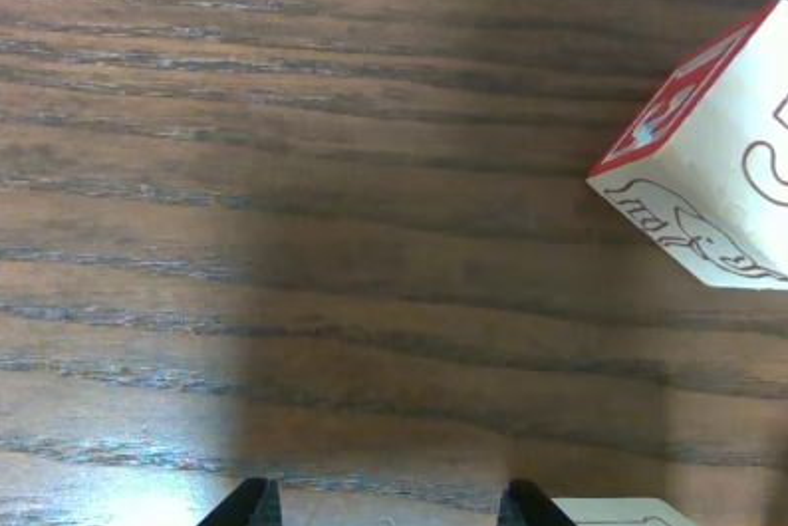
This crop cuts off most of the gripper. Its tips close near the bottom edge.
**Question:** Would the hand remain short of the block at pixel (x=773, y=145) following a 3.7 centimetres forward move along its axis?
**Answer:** no

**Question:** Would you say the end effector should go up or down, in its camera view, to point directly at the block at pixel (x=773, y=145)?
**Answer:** That's a move up.

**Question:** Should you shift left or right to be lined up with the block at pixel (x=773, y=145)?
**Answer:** Right, no doubt.

